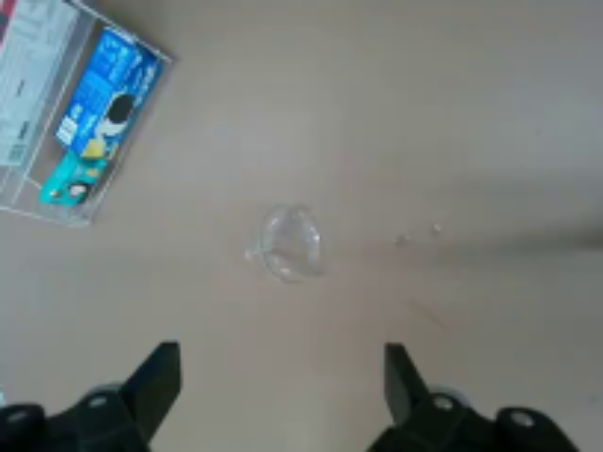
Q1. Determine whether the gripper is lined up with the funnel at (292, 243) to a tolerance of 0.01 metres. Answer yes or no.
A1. no

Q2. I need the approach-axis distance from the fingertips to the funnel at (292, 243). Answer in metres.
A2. 0.413 metres

